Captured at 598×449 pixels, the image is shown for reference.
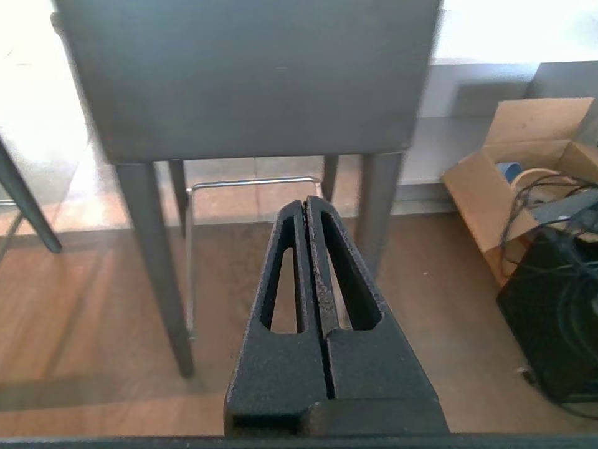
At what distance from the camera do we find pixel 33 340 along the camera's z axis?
0.85 meters

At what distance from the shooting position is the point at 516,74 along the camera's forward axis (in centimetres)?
129.7

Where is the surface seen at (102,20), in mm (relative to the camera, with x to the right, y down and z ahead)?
(-178, -185, 352)

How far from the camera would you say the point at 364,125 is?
1.530 feet

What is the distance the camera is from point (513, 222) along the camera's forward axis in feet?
2.87

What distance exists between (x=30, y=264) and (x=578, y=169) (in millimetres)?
1429

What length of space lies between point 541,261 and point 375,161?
0.52 metres

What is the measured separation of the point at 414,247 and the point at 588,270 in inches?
17.46

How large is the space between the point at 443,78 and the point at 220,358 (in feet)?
3.48

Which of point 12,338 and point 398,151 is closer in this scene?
point 398,151

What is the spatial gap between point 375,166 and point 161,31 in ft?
0.96

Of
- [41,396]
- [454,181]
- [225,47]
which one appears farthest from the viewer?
[454,181]

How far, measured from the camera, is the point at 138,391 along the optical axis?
0.78 metres

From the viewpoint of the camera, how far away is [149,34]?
14.42 inches

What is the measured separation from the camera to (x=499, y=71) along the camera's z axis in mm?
1282

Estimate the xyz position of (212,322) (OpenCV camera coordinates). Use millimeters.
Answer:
(-198, 225, 903)

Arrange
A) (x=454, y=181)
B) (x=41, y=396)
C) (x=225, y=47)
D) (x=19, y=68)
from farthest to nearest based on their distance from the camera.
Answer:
(x=19, y=68) → (x=454, y=181) → (x=41, y=396) → (x=225, y=47)

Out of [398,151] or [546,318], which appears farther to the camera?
[546,318]

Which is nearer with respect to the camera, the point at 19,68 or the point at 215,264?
the point at 215,264

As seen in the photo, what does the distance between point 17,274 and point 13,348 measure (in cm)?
22.0

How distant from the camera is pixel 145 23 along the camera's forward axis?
359mm

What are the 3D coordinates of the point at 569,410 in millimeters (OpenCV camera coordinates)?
(527, 363, 802)

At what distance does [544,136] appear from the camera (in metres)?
1.06
